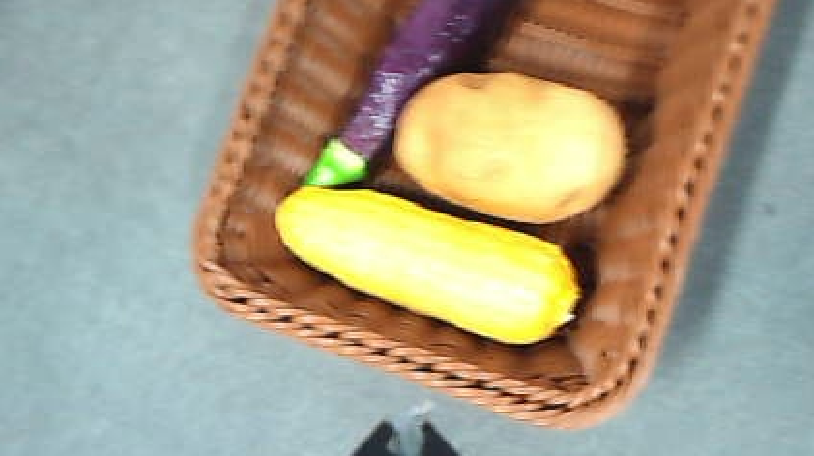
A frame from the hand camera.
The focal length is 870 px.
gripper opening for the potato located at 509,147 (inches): 2
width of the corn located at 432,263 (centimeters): 4
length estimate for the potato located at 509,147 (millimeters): 93
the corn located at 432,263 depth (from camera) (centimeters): 35
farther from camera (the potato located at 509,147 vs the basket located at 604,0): basket
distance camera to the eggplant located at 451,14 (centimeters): 37
